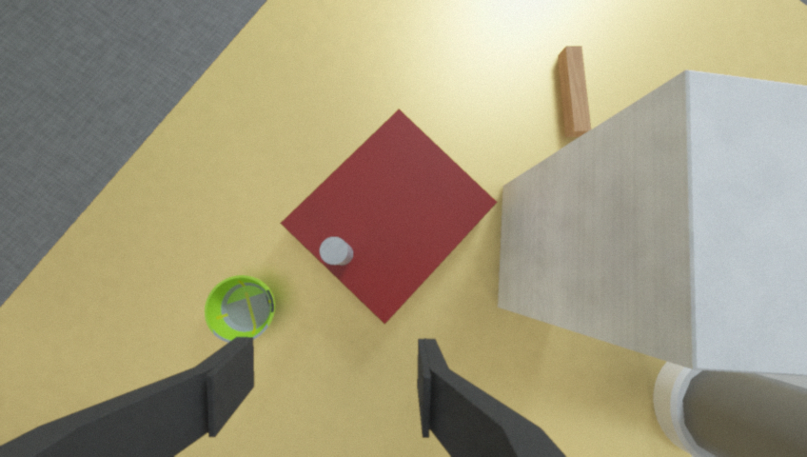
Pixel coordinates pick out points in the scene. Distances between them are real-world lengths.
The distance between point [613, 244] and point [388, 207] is 0.16 m.
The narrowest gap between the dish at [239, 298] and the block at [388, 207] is 0.04 m.
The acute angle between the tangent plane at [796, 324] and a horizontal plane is 0°.
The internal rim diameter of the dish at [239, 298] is 0.05 m.
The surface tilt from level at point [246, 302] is 0°.
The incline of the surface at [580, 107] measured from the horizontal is 0°.
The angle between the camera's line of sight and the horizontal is 82°.
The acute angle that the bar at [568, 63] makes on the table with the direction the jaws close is 87°.
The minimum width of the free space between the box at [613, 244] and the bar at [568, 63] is 0.05 m.
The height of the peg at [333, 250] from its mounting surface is 0.06 m.
